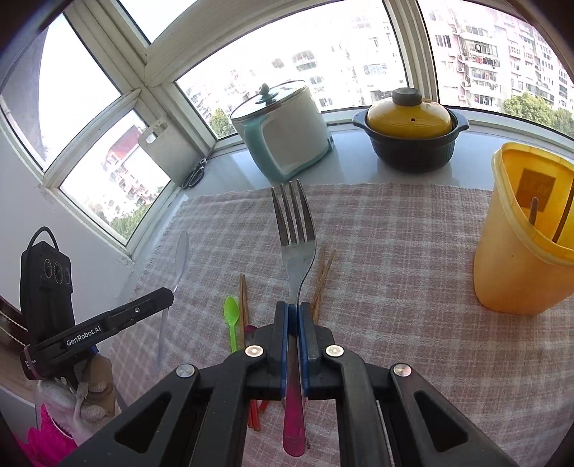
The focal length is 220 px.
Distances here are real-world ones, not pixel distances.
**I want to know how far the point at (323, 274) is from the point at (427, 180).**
around 22.3 cm

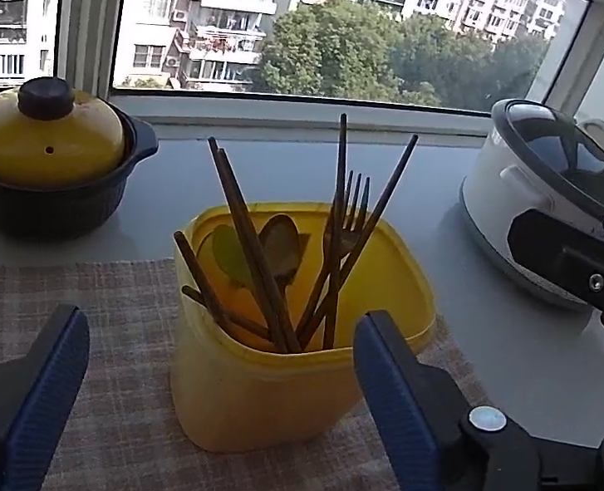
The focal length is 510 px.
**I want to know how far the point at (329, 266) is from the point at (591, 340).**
around 41.5 cm

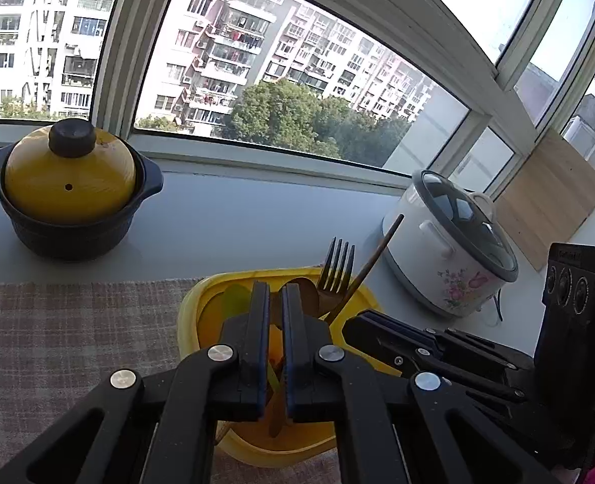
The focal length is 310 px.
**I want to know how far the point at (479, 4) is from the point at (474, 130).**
around 38.5 cm

